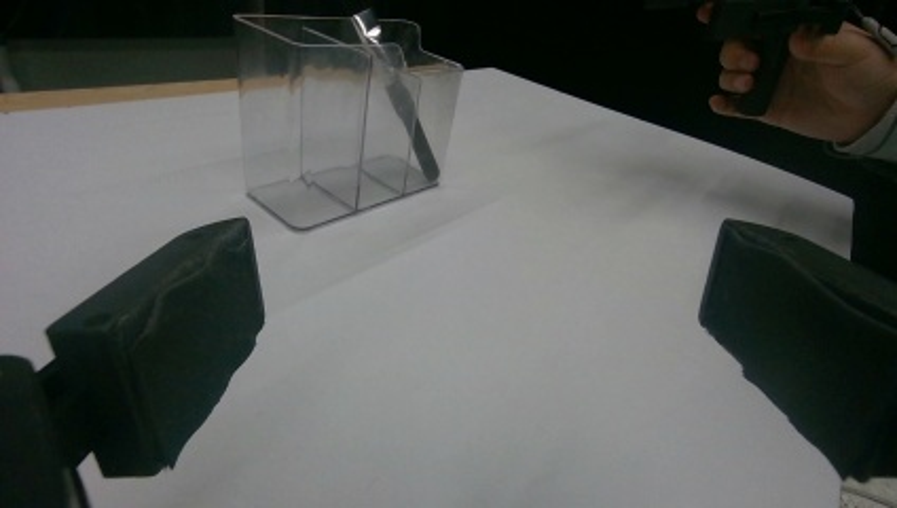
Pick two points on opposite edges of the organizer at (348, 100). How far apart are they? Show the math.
Actual size ≈ 13.2 cm
Edge pixels: (242, 122), (451, 122)
Apparent size = 451 − 242 = 209 px
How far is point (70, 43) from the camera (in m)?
1.333
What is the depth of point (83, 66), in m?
1.378
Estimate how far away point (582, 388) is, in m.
0.206
